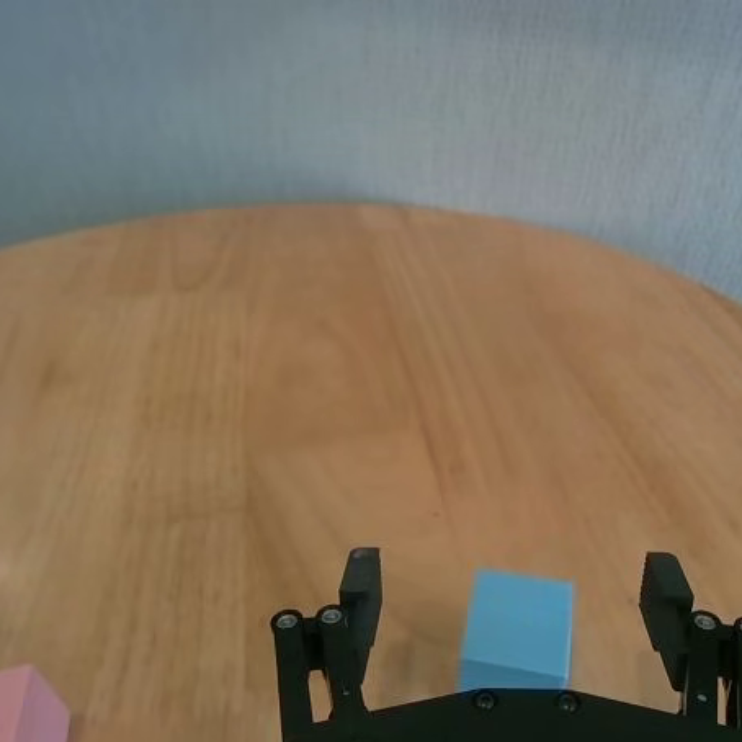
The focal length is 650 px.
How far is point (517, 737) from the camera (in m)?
0.11
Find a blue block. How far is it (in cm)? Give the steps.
Pixel: (517, 646)
Opposite edges: (466, 630), (570, 636)
Size in the image = sqrt((570 - 466)^2 + (636 - 630)^2) = 104 px
Real size ≈ 3.0 cm
Distance from the camera = focal length * real size / size in the image = 650 * 3.0 / 104 = 18.8 cm
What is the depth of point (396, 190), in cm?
46.3
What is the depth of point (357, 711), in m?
0.12
